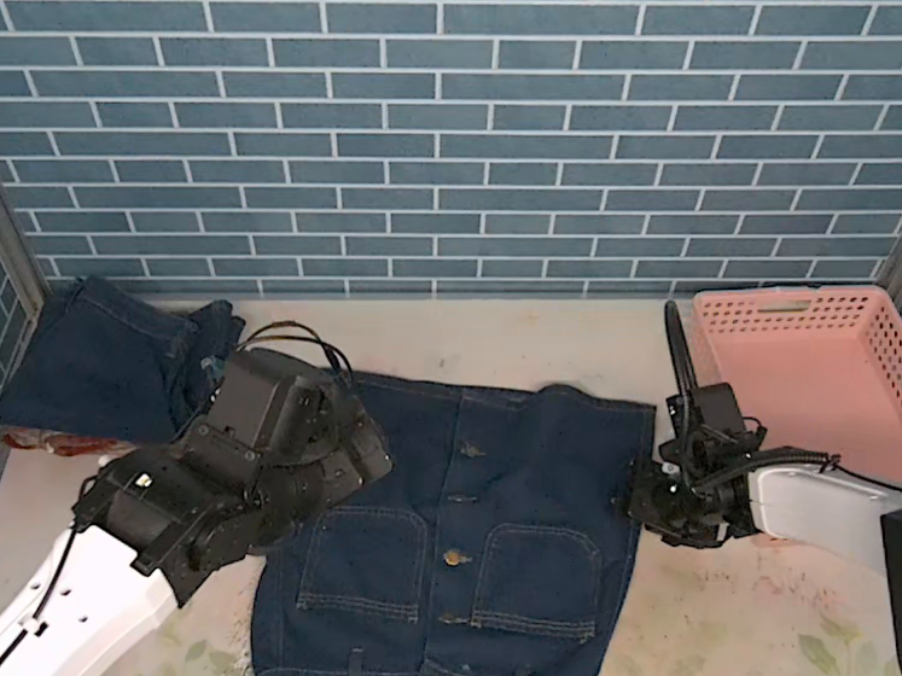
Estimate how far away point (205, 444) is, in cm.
55.4
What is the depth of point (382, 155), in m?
1.103
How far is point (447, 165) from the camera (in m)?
1.110
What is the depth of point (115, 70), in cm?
101.4
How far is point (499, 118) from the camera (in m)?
1.060
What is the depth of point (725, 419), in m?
0.815
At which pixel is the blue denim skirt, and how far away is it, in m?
(102, 362), 1.060 m
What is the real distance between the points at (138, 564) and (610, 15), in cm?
77.6
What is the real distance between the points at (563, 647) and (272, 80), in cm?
70.1
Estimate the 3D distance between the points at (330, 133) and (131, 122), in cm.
23.8
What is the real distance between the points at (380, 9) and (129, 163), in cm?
38.0
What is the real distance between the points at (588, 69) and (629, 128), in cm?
9.7
